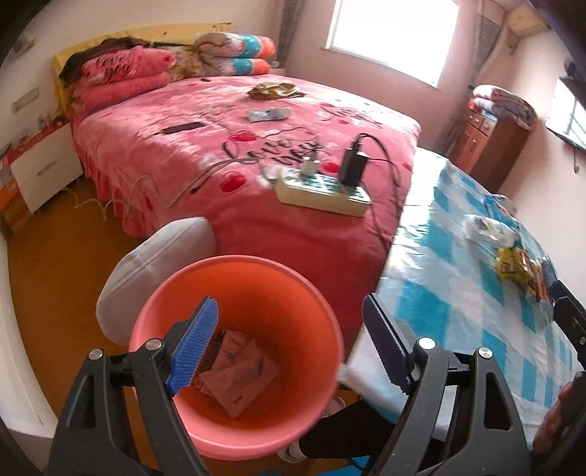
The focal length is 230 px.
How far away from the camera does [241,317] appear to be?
336 millimetres

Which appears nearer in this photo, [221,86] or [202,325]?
[202,325]

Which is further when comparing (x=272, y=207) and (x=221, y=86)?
(x=221, y=86)

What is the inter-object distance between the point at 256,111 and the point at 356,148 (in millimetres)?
505

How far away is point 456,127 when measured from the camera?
5.861ft

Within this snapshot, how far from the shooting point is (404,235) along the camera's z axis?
0.732 feet

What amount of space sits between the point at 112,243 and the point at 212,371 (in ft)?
2.698

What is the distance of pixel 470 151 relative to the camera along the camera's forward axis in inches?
51.25

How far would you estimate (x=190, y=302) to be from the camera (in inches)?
9.64

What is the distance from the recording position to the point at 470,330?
0.481ft

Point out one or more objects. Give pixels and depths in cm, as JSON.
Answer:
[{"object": "orange bin", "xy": [322, 315], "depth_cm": 23.4}, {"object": "power strip", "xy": [322, 190], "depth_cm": 35.8}, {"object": "pink bed", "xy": [256, 154], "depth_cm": 49.8}]

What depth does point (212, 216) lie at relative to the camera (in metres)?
0.387

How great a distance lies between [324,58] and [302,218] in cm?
286.8

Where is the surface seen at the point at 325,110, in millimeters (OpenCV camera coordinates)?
(156, -564, 860)

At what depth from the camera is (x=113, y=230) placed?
2.641ft

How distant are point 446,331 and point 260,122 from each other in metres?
0.740

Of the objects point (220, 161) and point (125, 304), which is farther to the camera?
point (220, 161)

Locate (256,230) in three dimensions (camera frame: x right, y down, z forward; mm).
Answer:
(-54, -15, 363)
